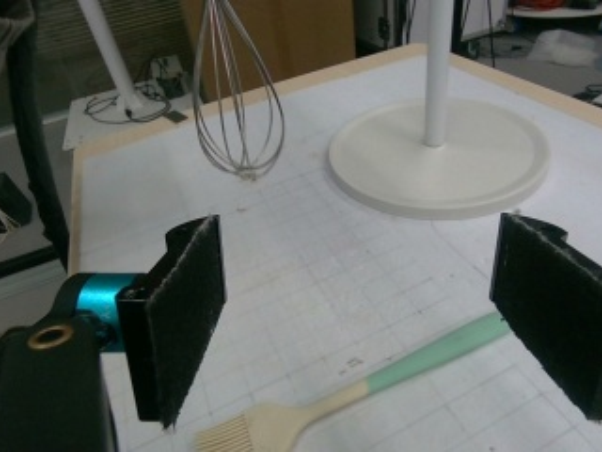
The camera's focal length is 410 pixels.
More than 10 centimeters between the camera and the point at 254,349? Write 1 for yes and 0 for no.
1
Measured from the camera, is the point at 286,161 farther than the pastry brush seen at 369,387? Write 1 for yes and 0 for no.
1
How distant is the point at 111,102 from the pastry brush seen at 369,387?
Estimated: 238.3 centimeters.
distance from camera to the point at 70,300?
Depth: 7.8 centimeters.
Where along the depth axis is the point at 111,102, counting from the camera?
The camera is 222.8 centimeters from the point at 111,102.
